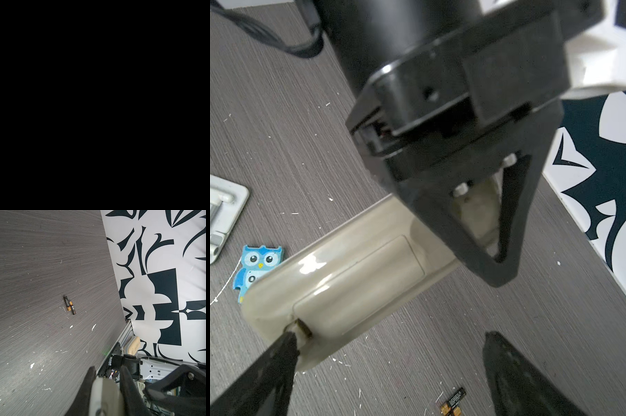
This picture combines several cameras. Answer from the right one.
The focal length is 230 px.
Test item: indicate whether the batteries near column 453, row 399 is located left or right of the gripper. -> right
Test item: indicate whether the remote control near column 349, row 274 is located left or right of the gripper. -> left
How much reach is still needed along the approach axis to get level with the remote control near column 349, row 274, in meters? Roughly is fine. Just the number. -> 0.02
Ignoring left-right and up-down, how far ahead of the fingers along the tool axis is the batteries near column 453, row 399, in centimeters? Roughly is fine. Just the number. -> 12
